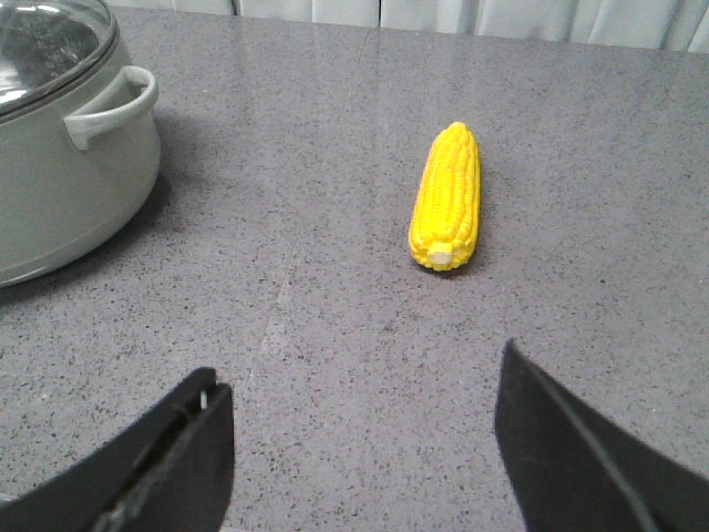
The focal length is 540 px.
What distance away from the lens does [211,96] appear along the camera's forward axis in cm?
59.7

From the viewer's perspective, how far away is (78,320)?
38.3 cm

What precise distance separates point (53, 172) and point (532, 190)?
379 millimetres

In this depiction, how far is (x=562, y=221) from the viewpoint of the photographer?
46.2cm

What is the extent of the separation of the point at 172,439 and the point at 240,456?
24.9 centimetres

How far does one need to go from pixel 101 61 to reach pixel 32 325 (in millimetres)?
186

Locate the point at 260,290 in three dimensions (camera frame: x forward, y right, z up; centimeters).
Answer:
(40.4, -6.7, -2.8)

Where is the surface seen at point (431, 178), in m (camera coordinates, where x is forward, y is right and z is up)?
(0.434, 0.064, 0.059)

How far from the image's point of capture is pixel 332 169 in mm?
510

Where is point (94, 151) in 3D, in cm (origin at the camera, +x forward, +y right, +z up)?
(36.9, -17.2, 6.8)

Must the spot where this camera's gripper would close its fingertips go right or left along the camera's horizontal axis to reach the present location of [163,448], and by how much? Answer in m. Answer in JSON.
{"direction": "left", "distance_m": 0.031}

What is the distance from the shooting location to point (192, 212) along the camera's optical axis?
465 mm

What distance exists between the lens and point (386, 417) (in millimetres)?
334

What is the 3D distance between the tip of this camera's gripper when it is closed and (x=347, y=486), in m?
0.212

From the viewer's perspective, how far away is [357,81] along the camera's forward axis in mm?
627

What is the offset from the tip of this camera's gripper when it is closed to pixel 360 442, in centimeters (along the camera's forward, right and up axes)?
(20.6, 0.3, -8.0)

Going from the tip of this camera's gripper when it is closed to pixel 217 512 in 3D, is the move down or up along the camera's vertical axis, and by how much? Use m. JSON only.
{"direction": "down", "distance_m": 0.018}

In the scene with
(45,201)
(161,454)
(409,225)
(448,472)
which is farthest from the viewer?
(409,225)

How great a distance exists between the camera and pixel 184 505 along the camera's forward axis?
90 mm

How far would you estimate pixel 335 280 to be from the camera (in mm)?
411

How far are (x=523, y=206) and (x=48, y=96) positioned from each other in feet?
1.199

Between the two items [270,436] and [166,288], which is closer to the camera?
[270,436]

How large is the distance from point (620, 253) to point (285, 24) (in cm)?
52.0

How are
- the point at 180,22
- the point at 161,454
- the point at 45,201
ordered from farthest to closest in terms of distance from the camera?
the point at 180,22 → the point at 45,201 → the point at 161,454

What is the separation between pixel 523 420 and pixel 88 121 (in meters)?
0.333

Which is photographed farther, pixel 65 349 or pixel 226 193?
pixel 226 193

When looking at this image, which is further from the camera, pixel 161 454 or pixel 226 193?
pixel 226 193
